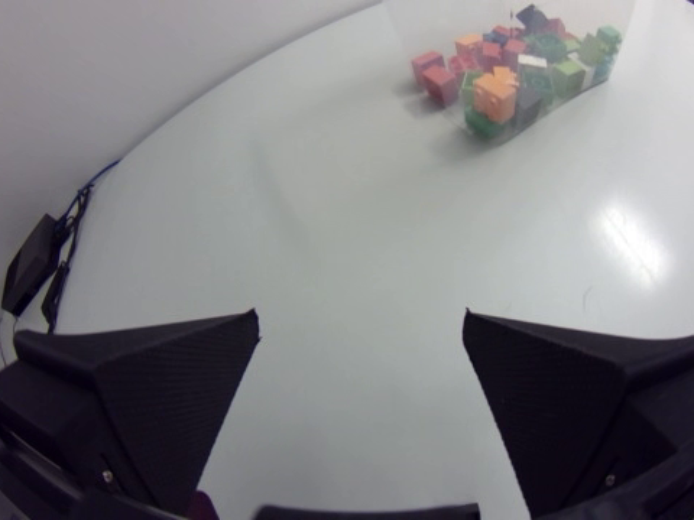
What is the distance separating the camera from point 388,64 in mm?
366

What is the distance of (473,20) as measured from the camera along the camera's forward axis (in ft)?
0.536

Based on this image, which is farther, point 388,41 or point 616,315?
point 388,41

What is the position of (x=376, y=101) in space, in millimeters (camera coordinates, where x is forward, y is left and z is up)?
(337, -33, 178)

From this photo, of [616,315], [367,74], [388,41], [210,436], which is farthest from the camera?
[388,41]

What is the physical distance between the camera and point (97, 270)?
0.384 meters

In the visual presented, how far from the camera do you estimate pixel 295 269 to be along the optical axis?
27.9 centimetres

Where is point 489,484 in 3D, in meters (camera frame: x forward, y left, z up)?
(0.166, -0.092, -0.152)

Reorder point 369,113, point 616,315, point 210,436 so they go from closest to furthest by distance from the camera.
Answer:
point 210,436, point 616,315, point 369,113

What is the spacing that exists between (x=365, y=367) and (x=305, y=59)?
0.437 meters

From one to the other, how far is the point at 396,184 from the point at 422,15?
15.1 centimetres

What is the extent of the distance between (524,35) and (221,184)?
33.9 centimetres

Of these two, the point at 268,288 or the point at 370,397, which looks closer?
the point at 370,397

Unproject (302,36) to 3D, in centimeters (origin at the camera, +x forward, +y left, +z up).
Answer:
(48.3, 8.3, 39.6)

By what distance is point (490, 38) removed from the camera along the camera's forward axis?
169 millimetres

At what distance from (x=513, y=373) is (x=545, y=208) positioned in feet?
0.668

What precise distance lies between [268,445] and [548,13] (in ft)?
1.257

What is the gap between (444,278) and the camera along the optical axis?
0.236m

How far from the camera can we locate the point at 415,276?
24.4cm

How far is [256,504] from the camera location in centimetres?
20.2

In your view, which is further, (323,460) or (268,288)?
(268,288)

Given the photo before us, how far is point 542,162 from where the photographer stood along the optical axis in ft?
0.809

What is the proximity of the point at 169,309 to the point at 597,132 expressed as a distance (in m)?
0.477
